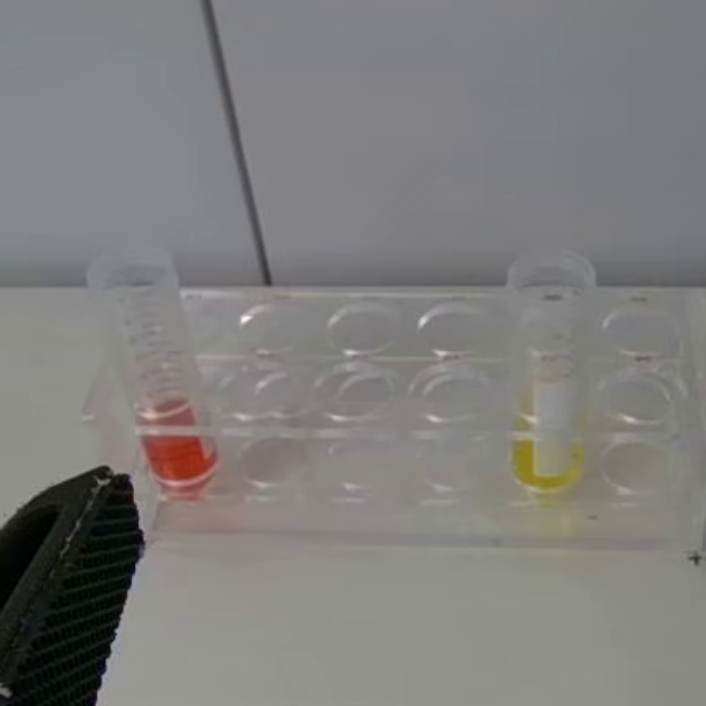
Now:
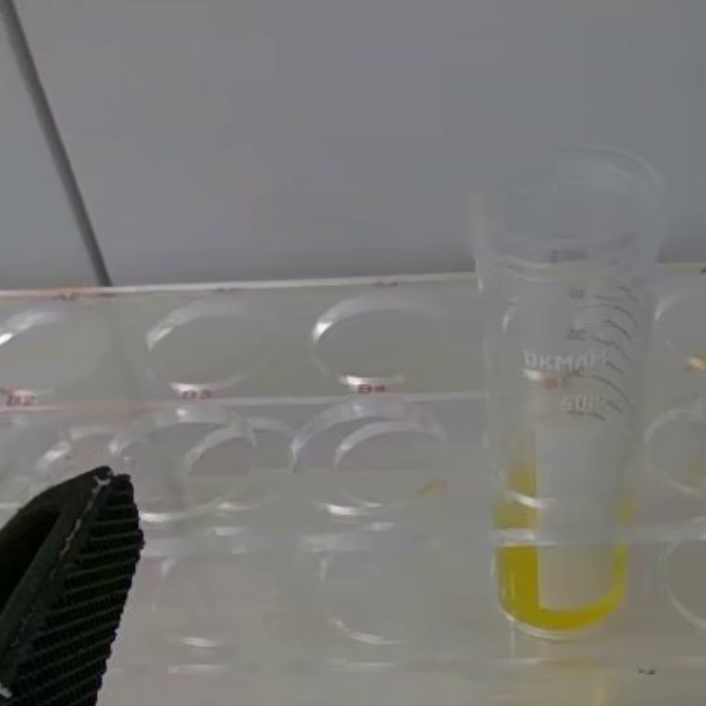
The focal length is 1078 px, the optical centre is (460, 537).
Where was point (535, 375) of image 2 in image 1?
[536, 353]
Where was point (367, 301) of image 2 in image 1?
[448, 306]
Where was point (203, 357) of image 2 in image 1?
[359, 334]
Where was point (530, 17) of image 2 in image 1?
[550, 122]
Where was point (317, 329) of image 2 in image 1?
[421, 321]
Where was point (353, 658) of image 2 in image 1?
[430, 503]
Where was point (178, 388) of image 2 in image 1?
[347, 352]
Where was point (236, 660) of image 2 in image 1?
[366, 501]
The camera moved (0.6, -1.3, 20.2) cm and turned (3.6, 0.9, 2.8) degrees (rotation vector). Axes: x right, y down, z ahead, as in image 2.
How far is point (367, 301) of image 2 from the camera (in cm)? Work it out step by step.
Same point in image 1: (448, 306)
Lens distortion: small
Without the rotation = (448, 306) rotated by (-3.6, -0.9, -2.8) degrees = (422, 377)
Disparity in y = 377 - 301 = 76 px
Pixels from centre = 377 - 537 = -160 px
Depth = (focal length × move down - pixels from centre × move ahead) / disparity = (1078 × (-1.3) - (-160) × 20.2) / 76 = (-1401.4 - (-3232)) / 76 = 1830.6 / 76 = 24.1 cm
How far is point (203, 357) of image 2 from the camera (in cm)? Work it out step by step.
Same point in image 1: (359, 334)
Lens distortion: small
Without the rotation = (359, 334) rotated by (-3.6, -0.9, -2.8) degrees = (335, 409)
Disparity in x = 335 - 203 = 132 px
Pixels from centre = 335 - 460 = -125 px
Depth = (focal length × move right - pixels from centre × move ahead) / disparity = (1078 × 0.6 - (-125) × 20.2) / 132 = (646.8 - (-2525)) / 132 = 3171.8 / 132 = 24.0 cm
